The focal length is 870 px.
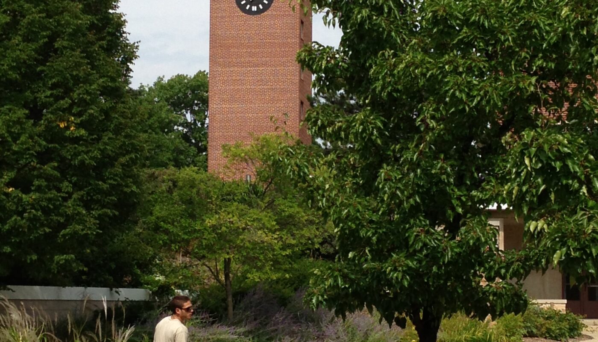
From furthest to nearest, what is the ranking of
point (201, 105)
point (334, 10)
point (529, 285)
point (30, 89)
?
1. point (201, 105)
2. point (529, 285)
3. point (30, 89)
4. point (334, 10)

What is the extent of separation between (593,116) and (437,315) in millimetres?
3163

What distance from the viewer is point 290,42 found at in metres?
44.2

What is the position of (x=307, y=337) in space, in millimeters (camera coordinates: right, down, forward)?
(195, 3889, 20438)

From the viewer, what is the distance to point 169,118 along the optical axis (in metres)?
60.6

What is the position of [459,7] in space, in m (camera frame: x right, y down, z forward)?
(1.81, -1.84, 9.88)

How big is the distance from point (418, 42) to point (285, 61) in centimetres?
3382

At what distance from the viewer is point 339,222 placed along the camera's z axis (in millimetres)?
10477

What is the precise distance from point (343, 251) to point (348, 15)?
3063 millimetres

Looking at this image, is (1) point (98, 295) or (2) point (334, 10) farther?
(1) point (98, 295)

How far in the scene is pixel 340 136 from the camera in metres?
11.4

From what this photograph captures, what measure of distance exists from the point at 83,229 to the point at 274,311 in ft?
21.1

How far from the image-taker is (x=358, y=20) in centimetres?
1096

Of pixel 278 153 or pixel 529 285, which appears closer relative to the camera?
pixel 278 153

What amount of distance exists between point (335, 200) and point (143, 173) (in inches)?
420

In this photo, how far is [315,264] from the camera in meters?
22.3

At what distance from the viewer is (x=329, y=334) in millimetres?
20109

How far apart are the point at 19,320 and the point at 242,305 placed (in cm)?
1030

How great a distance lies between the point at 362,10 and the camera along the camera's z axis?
11016 millimetres

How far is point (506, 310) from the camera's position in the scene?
10.8m

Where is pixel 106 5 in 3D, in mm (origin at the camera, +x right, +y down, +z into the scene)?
(-4736, -4054, 21469)

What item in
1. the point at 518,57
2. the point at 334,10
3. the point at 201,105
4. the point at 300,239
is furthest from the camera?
the point at 201,105

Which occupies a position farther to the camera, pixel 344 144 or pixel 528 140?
pixel 344 144
